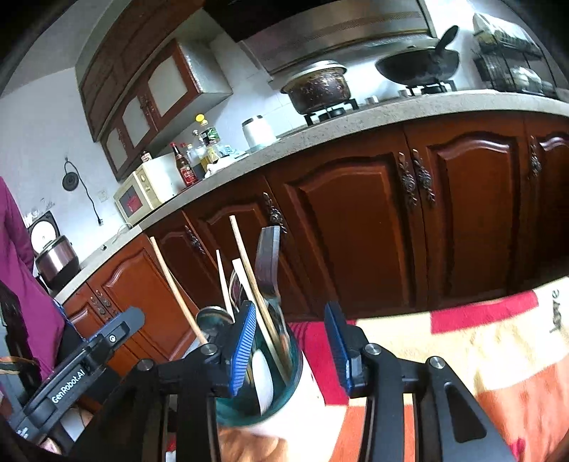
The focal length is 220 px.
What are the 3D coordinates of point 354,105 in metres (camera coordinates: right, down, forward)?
(0.244, -0.534, 0.636)

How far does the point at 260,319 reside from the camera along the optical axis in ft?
0.680

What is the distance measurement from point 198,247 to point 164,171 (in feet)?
2.141

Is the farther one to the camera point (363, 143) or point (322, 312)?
point (322, 312)

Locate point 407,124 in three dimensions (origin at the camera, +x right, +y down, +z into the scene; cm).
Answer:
(28.6, -30.5, 39.9)

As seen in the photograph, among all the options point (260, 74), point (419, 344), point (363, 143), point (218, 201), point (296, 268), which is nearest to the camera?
point (419, 344)

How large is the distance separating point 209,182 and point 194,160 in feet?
1.587

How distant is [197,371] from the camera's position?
6.6cm

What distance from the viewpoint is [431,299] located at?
656mm

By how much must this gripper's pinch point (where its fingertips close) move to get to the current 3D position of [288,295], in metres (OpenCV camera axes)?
(0.004, 0.138, 0.757)

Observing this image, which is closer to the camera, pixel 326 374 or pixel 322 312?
pixel 326 374

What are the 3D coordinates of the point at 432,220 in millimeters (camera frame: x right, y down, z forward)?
(406, -89, 512)

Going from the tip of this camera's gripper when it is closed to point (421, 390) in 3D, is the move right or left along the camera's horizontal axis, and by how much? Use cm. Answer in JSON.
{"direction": "right", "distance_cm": 5.3}

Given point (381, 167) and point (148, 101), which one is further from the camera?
point (148, 101)

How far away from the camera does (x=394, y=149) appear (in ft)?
1.469

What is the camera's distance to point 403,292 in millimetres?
685

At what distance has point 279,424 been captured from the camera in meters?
0.154

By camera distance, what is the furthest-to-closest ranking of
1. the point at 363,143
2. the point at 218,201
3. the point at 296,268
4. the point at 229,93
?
the point at 229,93 > the point at 296,268 > the point at 218,201 > the point at 363,143

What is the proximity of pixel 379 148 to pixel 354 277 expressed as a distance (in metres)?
0.427

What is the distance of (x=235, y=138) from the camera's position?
1140mm

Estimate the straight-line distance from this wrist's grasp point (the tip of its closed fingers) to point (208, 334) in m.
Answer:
0.133

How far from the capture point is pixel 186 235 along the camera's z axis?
87.2 cm

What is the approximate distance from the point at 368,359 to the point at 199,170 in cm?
116.0

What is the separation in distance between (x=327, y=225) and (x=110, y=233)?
5.016 ft

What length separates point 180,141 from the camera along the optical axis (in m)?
1.246

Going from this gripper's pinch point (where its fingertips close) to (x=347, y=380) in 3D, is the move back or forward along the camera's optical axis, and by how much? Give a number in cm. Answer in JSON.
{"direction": "back", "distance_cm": 5.8}

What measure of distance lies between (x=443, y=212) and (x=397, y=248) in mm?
181
